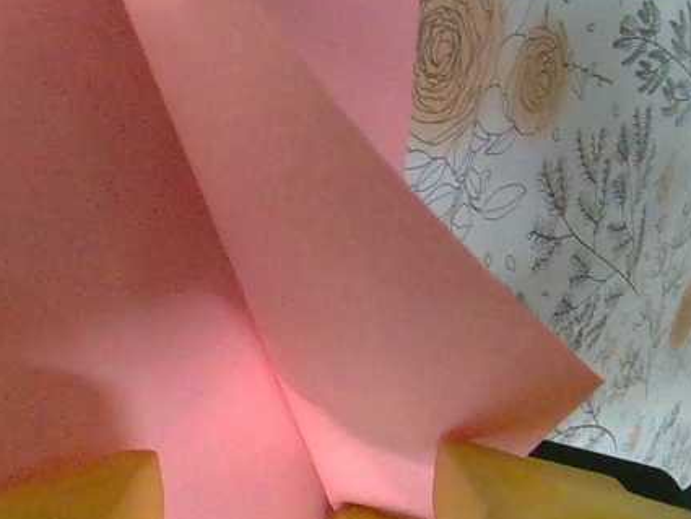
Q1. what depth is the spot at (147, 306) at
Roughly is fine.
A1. 4 inches.

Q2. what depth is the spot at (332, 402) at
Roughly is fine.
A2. 4 inches.

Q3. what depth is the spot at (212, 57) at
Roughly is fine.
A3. 3 inches.

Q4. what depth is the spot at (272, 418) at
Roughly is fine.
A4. 5 inches.

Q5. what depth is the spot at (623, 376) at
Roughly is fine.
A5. 11 inches.

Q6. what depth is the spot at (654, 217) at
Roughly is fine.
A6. 10 inches.

